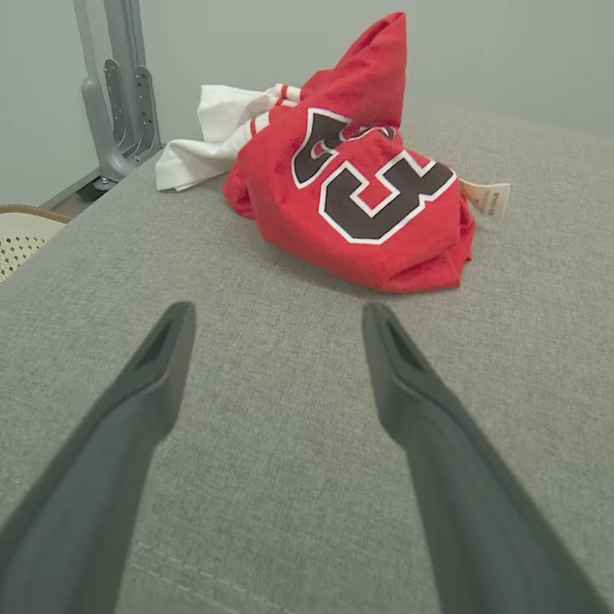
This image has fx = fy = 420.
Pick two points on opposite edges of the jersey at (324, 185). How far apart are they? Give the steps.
Real span ~ 10.7 cm
Edges: (241, 215), (416, 153)
Span in the image = sqrt((416 - 241)**2 + (215 - 153)**2) = 186 px
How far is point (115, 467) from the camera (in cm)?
6.5
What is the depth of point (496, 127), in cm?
37.8
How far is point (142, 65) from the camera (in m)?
0.839
